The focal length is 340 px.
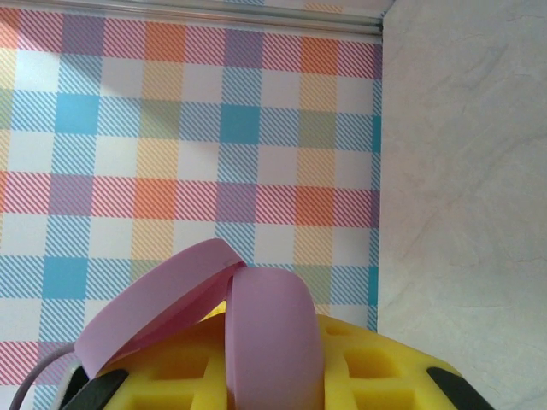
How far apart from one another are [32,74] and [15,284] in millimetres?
446

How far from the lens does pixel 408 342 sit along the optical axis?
549 mm

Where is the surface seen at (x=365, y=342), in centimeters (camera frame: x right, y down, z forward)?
(2.1, 2.9, 7.2)

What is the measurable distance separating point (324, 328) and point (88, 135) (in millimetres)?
775

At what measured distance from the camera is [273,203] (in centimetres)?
74.5

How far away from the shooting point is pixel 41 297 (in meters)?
0.690

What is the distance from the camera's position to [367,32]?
2.554 ft

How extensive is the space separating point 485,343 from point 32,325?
0.801 m

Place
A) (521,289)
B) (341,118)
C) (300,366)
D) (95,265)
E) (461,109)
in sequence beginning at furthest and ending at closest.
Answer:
(341,118)
(95,265)
(461,109)
(521,289)
(300,366)

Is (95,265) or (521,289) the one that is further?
(95,265)

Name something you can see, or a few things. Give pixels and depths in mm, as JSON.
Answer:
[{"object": "plaid wall", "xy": [171, 128], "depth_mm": 734}]

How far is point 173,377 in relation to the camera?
6.3 cm

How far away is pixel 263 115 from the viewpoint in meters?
0.755

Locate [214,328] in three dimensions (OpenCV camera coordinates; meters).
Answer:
(-0.013, 0.029, 0.080)

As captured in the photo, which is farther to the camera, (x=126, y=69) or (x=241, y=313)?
(x=126, y=69)

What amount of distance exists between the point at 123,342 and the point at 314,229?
2.295ft

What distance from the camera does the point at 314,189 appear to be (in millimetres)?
756

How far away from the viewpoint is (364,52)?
79.0 cm
